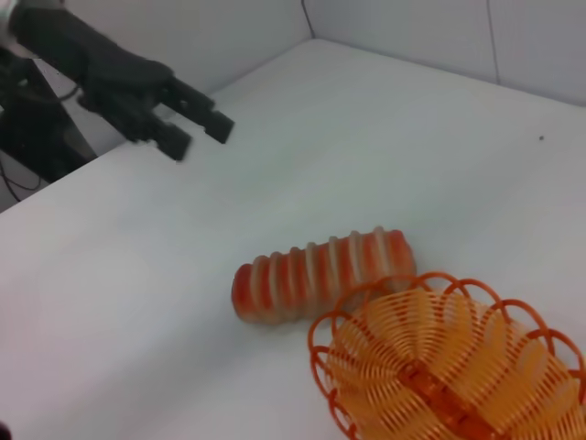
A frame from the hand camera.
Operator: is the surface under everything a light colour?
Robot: yes, it's whitish
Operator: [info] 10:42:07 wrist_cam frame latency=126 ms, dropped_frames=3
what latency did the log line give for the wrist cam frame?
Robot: the log gives a frame latency of 126 ms.
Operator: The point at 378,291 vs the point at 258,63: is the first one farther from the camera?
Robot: no
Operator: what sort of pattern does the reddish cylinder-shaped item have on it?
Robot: it has pale raised ridges running across it, with red showing between them.
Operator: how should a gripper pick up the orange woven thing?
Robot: pinch it gently by the rim so the weave doesn't get crushed.
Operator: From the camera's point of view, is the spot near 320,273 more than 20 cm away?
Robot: yes
